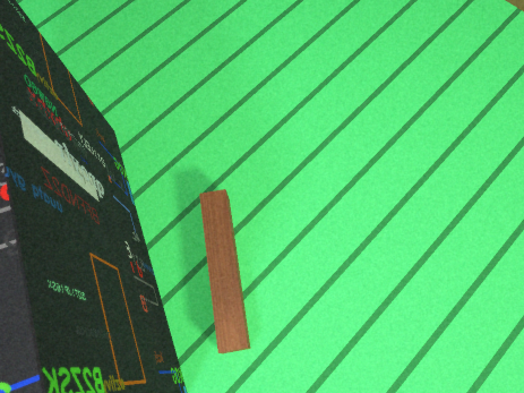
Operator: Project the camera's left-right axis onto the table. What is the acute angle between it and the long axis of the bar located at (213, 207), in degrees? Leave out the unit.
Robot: 81
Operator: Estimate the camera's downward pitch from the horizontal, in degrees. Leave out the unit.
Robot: 67
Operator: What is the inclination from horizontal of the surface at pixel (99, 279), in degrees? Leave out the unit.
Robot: 90
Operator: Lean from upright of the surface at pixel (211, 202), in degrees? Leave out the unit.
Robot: 90
